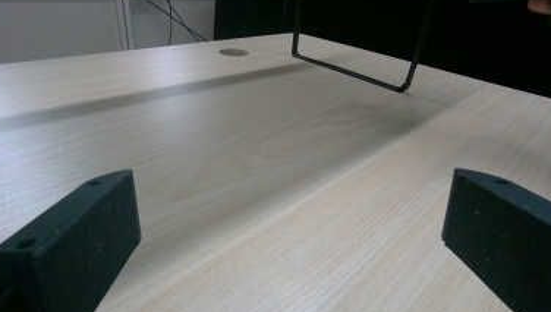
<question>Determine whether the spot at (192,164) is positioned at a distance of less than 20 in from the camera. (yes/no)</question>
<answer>Yes.</answer>
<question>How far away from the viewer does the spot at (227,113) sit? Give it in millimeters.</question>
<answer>Approximately 324 mm.</answer>
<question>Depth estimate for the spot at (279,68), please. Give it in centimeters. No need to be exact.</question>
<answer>Approximately 49 cm.</answer>
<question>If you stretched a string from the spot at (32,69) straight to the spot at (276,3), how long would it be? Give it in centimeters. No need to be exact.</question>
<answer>Approximately 122 cm.</answer>
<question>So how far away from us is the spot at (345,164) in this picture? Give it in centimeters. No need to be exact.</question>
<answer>Approximately 26 cm.</answer>
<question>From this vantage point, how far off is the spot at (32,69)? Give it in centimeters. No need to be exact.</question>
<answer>Approximately 38 cm.</answer>
